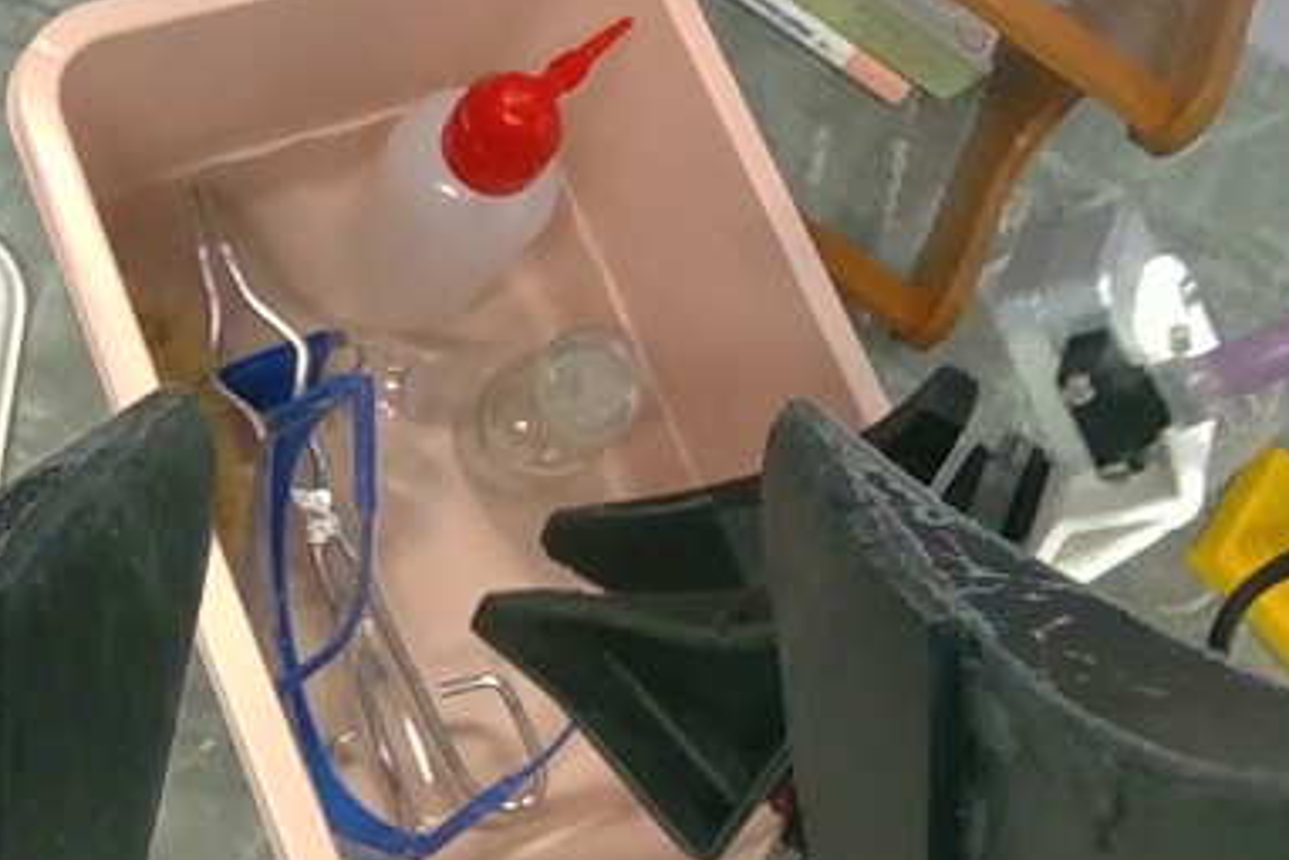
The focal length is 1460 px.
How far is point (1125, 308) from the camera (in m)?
0.263
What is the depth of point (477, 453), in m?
0.535
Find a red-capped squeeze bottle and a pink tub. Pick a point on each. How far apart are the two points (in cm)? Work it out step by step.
Red-capped squeeze bottle: at (463, 173), depth ~ 45.4 cm
Pink tub: at (227, 79), depth ~ 45.9 cm
Offset in the image plane ~ 8.0 cm
Depth offset = 45.9 - 45.4 = 0.5 cm
Straight-line distance = sqrt(offset in the image plane**2 + depth offset**2) = sqrt(8.0**2 + 0.5**2) = 8.0 cm
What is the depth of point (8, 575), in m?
0.093
